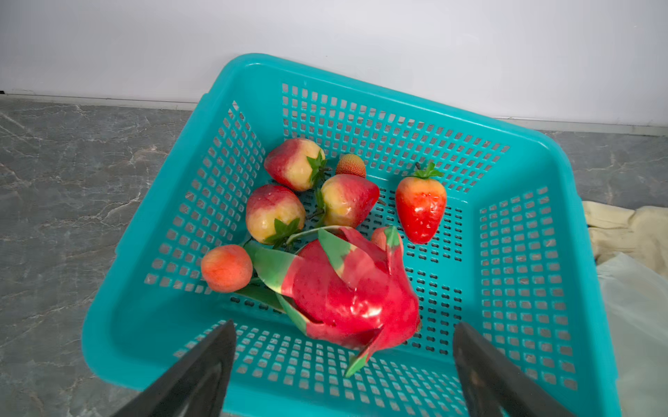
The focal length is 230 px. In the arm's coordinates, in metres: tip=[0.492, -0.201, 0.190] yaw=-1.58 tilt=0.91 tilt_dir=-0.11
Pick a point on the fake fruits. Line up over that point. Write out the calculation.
Fake fruits: pixel (349, 202)
Going straight down, the gripper lands at: (320, 332)
Gap right in the image ≈ 0.028 m
Gap up in the image ≈ 0.110 m
Image right, in the arm's axes = (cos(yaw), sin(yaw)) = (cos(-1.58), sin(-1.58)) = (-0.009, -1.000)
Image up, in the arm's axes = (-sin(yaw), cos(yaw)) = (1.000, -0.009)
Move = gap right · image right + gap up · image up = 0.028 · (-0.009, -1.000) + 0.110 · (1.000, -0.009) = (0.110, -0.029) m
Target = tip + move = (0.492, -0.201) + (0.110, -0.029) = (0.602, -0.230) m
Length of the move = √(0.110² + (-0.029)²) = 0.114 m
Lined up before the move (within 0.02 m)? 0.114 ≥ 0.02, so no
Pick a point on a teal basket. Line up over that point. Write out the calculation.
Teal basket: pixel (363, 88)
Going straight down, the gripper lands at: (320, 332)
Gap right in the image ≈ 0.036 m
Gap up in the image ≈ 0.204 m
Image right, in the arm's axes = (cos(yaw), sin(yaw)) = (cos(-1.58), sin(-1.58)) = (-0.009, -1.000)
Image up, in the arm's axes = (-sin(yaw), cos(yaw)) = (1.000, -0.009)
Move = gap right · image right + gap up · image up = 0.036 · (-0.009, -1.000) + 0.204 · (1.000, -0.009) = (0.204, -0.038) m
Target = tip + move = (0.492, -0.201) + (0.204, -0.038) = (0.696, -0.239) m
Length of the move = √(0.204² + (-0.038)²) = 0.208 m
Lined up before the move (within 0.02 m)? 0.208 ≥ 0.02, so no
